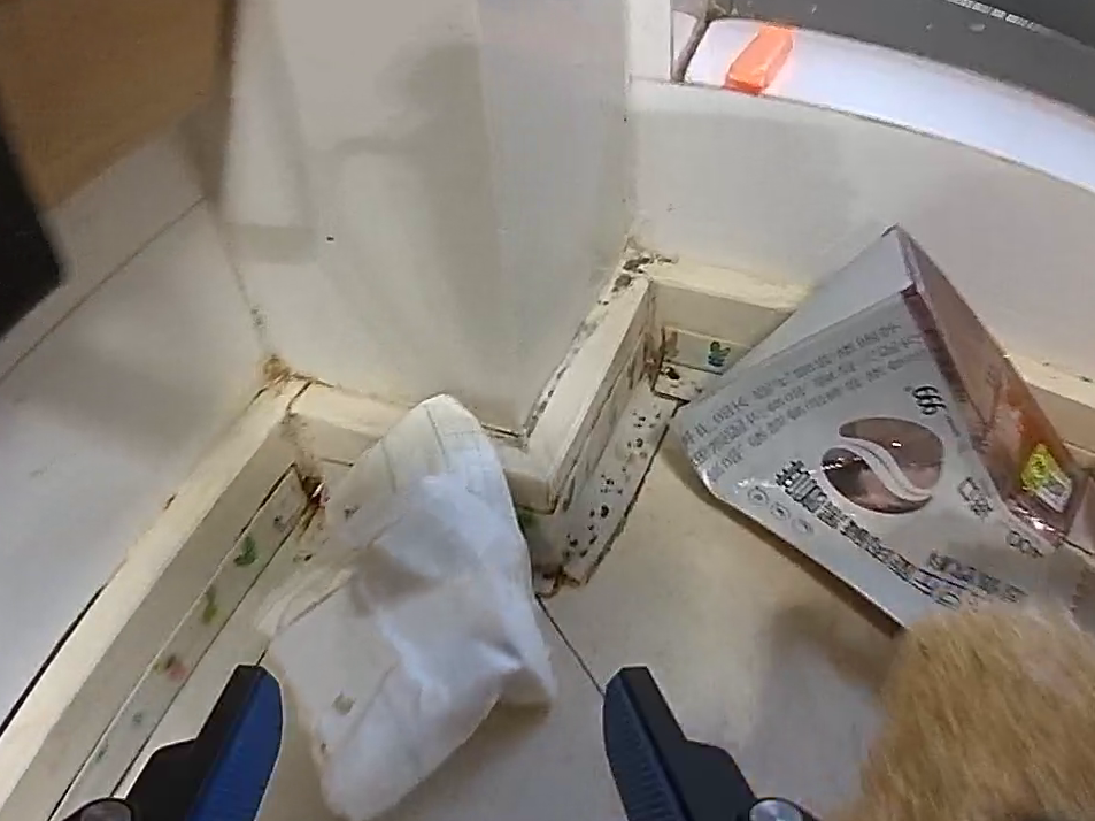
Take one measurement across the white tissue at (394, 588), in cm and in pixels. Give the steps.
Physical span: about 7.7 cm
Opposite edges: (347, 476), (460, 744)
Apparent span = sqrt((460 - 347)^2 + (744 - 476)^2) = 291 px
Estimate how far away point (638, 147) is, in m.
0.236
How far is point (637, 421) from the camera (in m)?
0.247
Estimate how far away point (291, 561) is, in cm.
22.9
